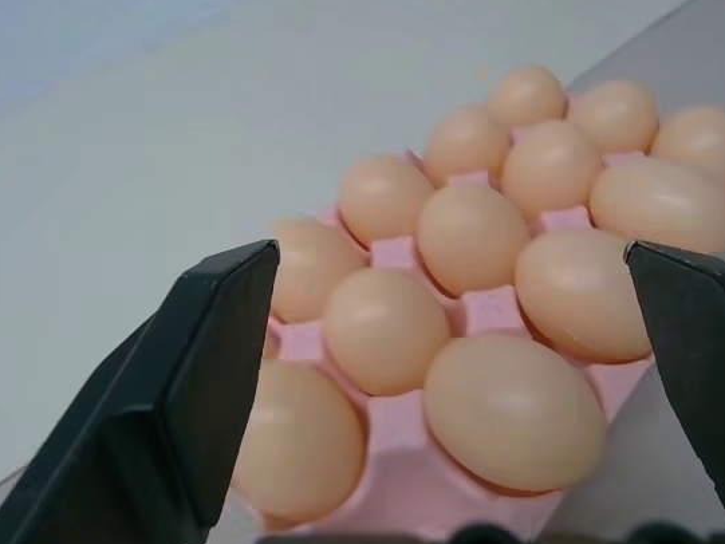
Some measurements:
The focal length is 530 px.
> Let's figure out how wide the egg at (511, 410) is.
About 4.9 cm.
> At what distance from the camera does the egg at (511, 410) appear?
About 13.4 cm.
